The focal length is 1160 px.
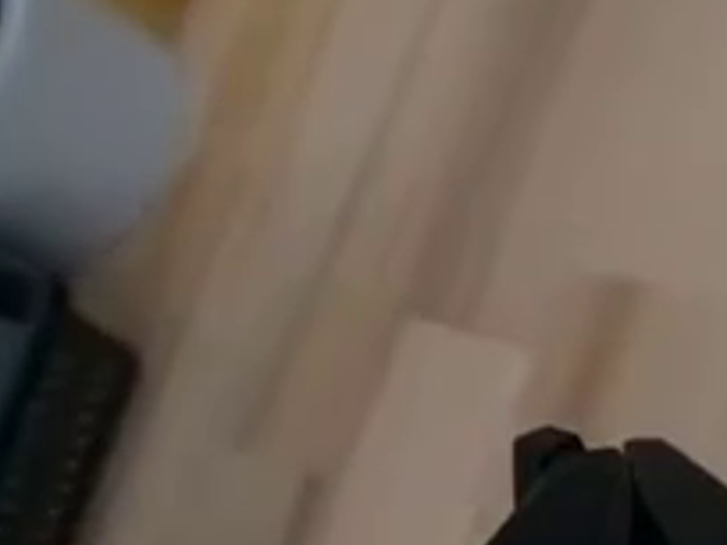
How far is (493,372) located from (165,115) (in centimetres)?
14.1

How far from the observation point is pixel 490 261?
322 millimetres

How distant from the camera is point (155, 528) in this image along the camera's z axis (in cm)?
34.5

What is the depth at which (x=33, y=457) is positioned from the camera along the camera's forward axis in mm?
321

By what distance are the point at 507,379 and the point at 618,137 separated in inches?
2.92

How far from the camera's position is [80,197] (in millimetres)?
361

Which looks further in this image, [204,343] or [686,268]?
[204,343]

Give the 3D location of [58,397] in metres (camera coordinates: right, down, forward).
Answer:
(-0.081, 0.034, 0.325)

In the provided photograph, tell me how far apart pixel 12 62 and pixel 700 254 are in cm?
18.9

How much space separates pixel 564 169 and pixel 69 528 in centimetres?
17.7

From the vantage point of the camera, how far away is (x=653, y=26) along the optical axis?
0.321 meters

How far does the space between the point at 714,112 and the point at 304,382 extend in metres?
0.138

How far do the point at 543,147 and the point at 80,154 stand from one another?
13.5 centimetres

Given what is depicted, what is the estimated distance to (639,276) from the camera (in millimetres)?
301

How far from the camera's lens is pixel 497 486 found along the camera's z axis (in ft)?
0.990

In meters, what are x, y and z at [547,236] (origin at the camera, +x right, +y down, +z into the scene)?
(0.051, -0.010, 0.317)

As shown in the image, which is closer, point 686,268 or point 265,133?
point 686,268

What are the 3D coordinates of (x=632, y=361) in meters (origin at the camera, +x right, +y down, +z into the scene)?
(0.071, 0.023, 0.295)

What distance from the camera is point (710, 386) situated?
28.4 centimetres

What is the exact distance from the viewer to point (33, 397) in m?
0.314

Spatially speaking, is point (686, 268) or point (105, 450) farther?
point (105, 450)
